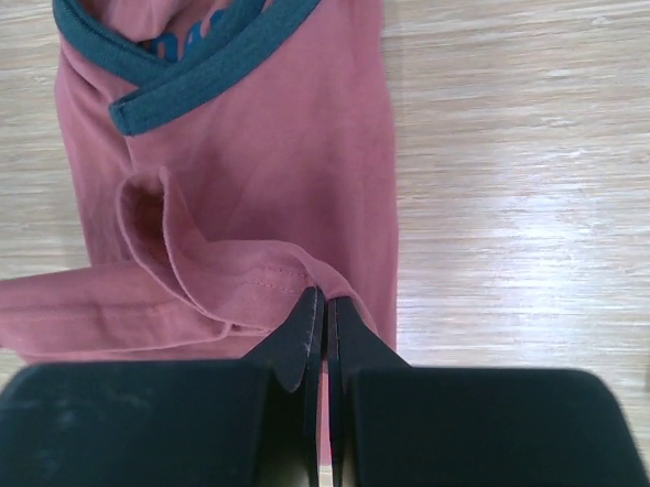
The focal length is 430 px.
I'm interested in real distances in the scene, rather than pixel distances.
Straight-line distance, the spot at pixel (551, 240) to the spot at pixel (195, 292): 186 mm.
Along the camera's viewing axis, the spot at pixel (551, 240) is 231 mm out.
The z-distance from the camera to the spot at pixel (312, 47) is 213 mm.
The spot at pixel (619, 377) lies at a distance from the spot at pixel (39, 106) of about 384 mm.
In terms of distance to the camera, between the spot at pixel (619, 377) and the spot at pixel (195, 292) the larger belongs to the spot at pixel (619, 377).
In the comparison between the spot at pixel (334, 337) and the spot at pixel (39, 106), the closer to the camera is the spot at pixel (334, 337).
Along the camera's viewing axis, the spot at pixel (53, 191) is 283 mm out.
